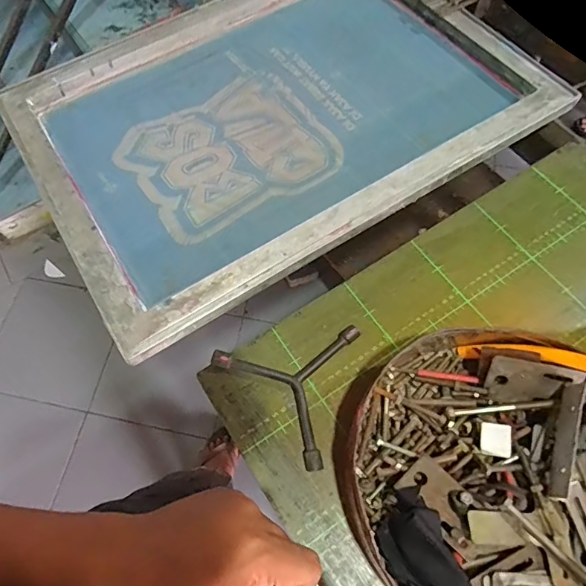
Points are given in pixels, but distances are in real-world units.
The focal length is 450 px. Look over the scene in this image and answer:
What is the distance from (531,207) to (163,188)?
1.537 ft

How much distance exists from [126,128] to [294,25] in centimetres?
31.9

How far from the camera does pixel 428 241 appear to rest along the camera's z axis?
56.1cm

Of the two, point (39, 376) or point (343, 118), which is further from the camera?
point (39, 376)

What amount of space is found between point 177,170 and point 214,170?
5.1 centimetres

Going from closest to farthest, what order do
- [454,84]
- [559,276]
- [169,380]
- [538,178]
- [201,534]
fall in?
[201,534], [559,276], [538,178], [454,84], [169,380]

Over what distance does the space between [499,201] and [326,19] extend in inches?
16.02

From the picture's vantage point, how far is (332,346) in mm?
500

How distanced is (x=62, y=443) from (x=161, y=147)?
1.111 m

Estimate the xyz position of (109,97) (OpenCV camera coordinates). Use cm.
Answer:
(-27.3, -29.1, 65.6)

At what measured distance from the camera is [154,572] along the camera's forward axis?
0.818 ft

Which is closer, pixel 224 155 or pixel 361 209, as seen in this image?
pixel 361 209

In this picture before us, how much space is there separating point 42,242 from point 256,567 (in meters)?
1.648

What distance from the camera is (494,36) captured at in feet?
2.219

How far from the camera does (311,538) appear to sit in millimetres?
427

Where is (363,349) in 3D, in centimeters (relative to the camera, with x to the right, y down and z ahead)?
(7.6, 6.2, 50.5)

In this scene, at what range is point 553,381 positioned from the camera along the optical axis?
0.439 meters

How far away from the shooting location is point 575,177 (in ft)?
1.978

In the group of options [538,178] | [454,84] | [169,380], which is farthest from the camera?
[169,380]

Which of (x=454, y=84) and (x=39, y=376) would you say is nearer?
(x=454, y=84)

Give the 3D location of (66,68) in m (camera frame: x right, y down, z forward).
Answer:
(-0.329, -0.325, 0.637)

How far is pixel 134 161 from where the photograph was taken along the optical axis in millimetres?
608

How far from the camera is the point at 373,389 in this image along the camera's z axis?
0.467m
